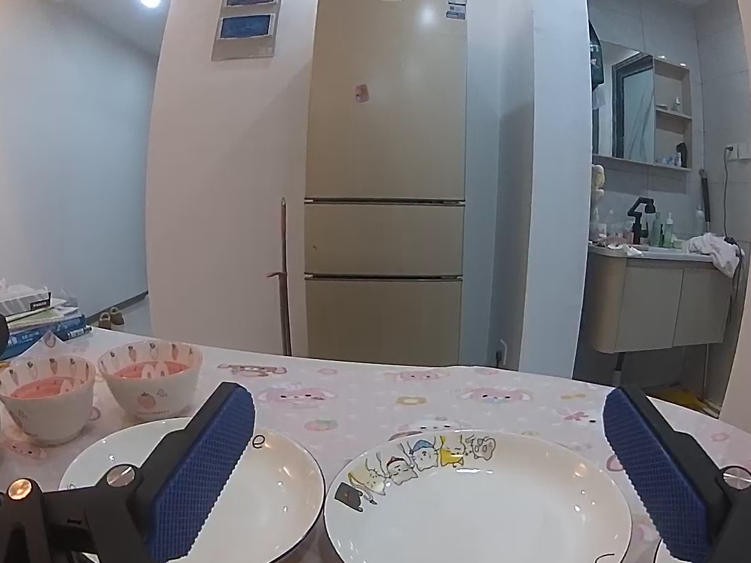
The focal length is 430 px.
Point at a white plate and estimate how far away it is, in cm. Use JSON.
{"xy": [458, 524], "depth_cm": 26.3}
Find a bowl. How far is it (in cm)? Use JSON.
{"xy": [144, 384], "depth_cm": 32.3}
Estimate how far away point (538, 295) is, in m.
1.524
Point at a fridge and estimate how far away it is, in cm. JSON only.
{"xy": [389, 67], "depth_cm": 129.0}
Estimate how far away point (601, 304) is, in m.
1.604
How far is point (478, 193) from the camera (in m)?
1.891
